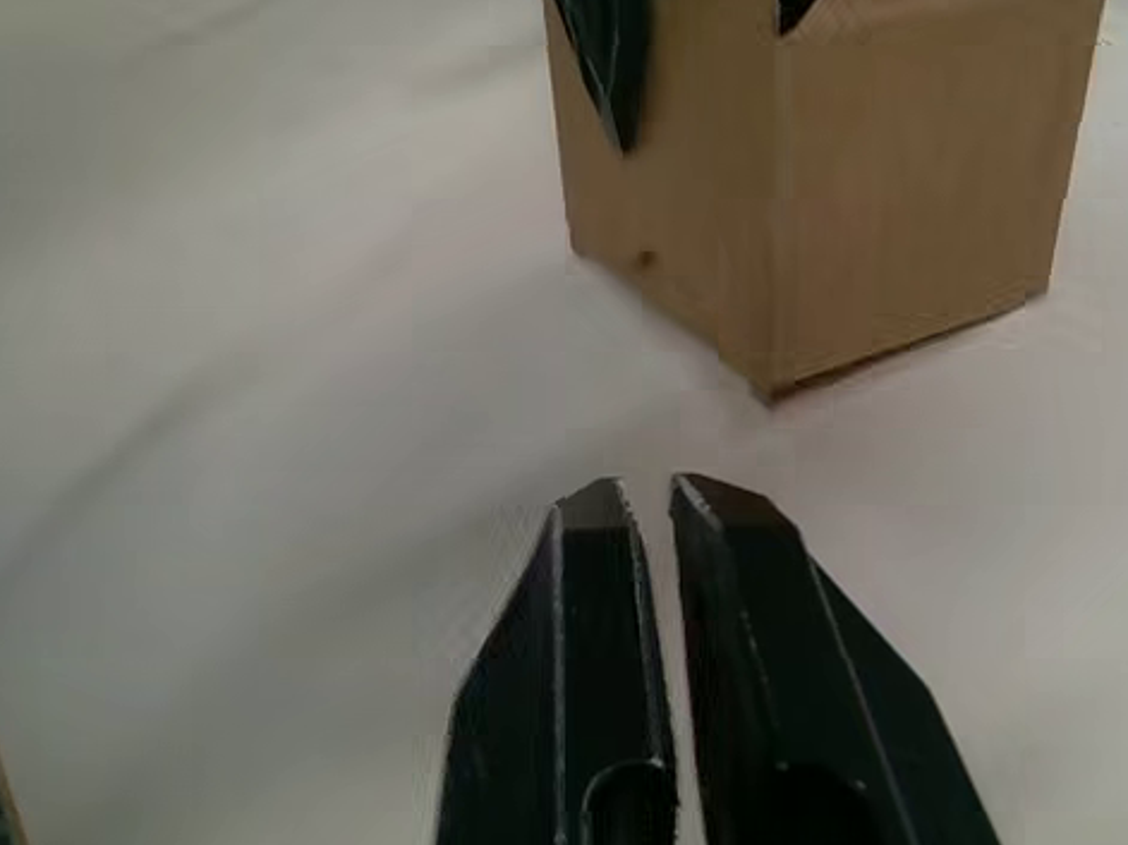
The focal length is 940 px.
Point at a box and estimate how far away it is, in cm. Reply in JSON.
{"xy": [877, 159], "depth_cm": 17.5}
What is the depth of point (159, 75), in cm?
28.6
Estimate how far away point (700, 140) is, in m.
0.181
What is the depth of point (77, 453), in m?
0.216
